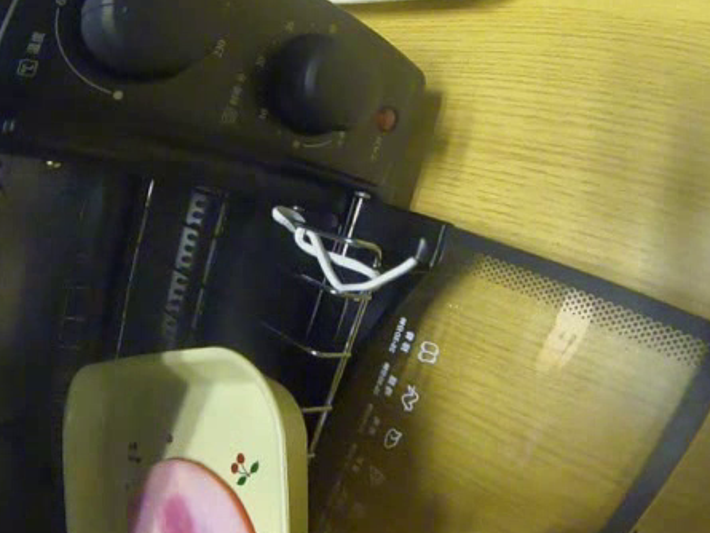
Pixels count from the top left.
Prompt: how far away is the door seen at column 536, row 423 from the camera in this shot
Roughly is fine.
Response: 15 centimetres.

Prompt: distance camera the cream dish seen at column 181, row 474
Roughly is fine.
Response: 16 centimetres.

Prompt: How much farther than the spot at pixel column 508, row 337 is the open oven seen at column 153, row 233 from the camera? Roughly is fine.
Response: 9 centimetres.

